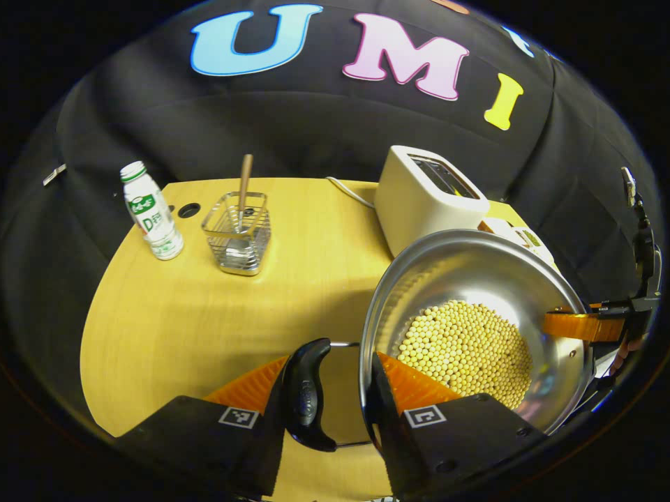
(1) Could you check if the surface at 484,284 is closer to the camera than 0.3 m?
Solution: yes
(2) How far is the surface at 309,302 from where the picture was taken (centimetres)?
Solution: 32.1 cm
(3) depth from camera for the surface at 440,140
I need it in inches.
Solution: 23.2 in
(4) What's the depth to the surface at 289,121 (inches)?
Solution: 19.6 in
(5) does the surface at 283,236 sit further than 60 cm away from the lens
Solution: no
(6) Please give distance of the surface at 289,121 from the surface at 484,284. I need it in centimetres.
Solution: 60.0 cm
